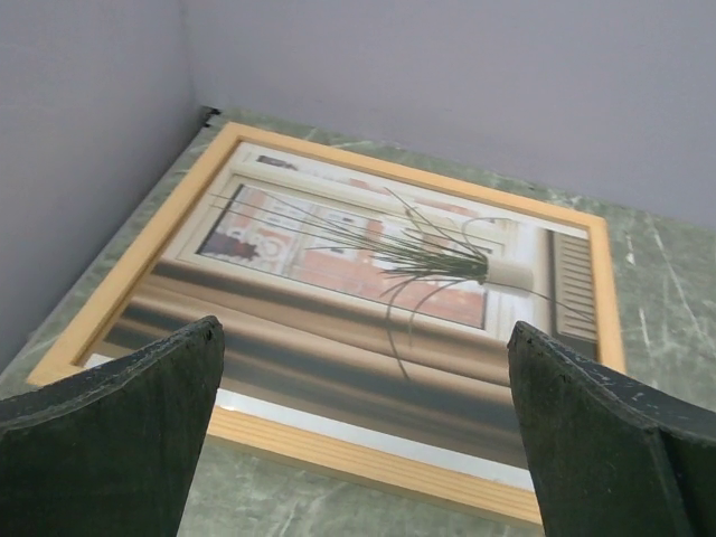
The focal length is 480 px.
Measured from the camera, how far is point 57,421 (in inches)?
2.99

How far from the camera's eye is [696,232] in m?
0.557

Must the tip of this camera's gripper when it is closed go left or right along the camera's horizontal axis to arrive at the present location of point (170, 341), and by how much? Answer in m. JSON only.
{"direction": "left", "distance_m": 0.047}

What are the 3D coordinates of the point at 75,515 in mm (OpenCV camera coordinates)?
(-46, 40, 80)

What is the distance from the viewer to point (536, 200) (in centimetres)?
56.0

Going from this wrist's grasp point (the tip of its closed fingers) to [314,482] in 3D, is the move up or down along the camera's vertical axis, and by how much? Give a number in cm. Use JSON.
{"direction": "down", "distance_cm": 13.0}

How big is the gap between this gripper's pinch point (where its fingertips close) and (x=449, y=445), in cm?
23.8

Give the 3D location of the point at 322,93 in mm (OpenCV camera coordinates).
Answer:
(-40, -205, 569)

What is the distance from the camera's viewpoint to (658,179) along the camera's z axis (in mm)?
541

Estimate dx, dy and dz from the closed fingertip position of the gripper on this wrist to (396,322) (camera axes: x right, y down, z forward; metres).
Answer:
(0.031, 0.028, 0.265)

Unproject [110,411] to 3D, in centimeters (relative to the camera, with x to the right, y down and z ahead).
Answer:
(-4.5, 2.6, 8.9)

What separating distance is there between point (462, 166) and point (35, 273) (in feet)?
1.478

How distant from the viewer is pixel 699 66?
1.467 ft

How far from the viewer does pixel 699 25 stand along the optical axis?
1.386 feet

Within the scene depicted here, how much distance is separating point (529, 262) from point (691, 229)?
0.249m

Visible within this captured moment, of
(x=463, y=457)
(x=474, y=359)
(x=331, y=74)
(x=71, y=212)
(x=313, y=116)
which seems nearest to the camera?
(x=463, y=457)

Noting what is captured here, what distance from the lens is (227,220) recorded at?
0.468 m

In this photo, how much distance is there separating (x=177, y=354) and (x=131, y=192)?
452mm

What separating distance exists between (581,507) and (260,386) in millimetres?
302

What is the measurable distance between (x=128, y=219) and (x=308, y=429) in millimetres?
314

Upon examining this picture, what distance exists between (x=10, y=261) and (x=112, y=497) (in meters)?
0.366

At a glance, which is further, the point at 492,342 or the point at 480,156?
the point at 480,156

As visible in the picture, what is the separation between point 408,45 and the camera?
0.505 metres

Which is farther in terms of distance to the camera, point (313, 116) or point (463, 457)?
point (313, 116)

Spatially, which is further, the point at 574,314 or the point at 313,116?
the point at 313,116

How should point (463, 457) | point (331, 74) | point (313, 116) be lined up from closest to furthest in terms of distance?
point (463, 457), point (331, 74), point (313, 116)

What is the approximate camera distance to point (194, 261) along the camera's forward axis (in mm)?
434
